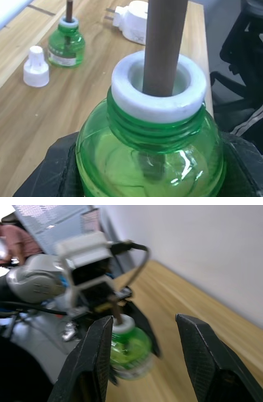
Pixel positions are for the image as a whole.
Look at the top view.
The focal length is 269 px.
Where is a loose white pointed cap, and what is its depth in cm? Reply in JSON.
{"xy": [36, 68], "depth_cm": 25.9}
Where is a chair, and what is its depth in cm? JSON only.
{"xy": [256, 5], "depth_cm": 82.3}
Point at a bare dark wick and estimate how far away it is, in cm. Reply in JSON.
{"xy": [69, 9], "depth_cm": 27.2}
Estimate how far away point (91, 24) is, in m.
0.38
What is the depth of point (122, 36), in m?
0.37
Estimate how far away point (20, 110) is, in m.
0.24
